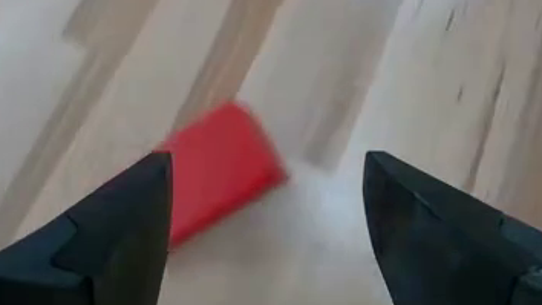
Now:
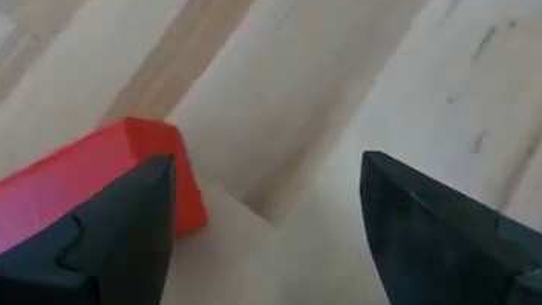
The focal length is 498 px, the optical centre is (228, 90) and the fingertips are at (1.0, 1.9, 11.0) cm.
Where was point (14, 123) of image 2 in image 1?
[106, 127]
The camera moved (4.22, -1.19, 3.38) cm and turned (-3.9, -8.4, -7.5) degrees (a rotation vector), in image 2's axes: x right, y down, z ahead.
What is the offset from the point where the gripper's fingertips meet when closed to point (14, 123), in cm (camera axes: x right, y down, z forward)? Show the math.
Same point in image 1: (106, 127)
Lens distortion: small
With the camera's turn undone = (106, 127) rotated by (3.9, 8.4, 7.5) degrees = (180, 81)
Disparity in x = 180 - 14 = 166 px
Pixels from centre = 180 - 228 = -48 px
Depth = (focal length * move right - pixels from centre * move ahead) / disparity = (498 * 4.22 - (-48) * 3.38) / 166 = (2101.56 - (-162.24)) / 166 = 2263.8 / 166 = 13.6 cm
Right of the camera = (x - centre x) * depth / focal length = (14 - 228) * 13.6 / 498 = -5.8 cm
Down from the camera = (y - centre y) * depth / focal length = (123 - 90) * 13.6 / 498 = 0.9 cm
From the fingertips = (right, down, depth) - fingertips = (-5.8, 0.9, 13.6) - (1.0, 1.9, 11.0) = (-6.8, -1.0, 2.6) cm
Between the fingers? no
